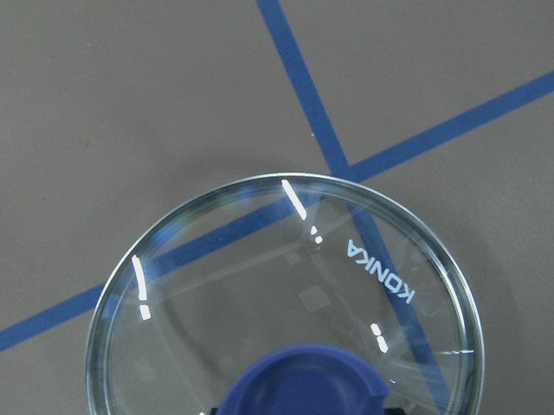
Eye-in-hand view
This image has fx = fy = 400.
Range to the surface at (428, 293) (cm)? I'd estimate 21.1 cm.
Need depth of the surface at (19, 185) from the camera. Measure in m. It's about 0.206 m away.
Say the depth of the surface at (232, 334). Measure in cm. Close to 21.3 cm.
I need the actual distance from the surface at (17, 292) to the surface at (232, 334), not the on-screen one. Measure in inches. It's about 4.5 in.
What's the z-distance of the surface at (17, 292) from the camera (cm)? It's 21.2 cm away.
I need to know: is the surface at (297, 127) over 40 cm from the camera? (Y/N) N
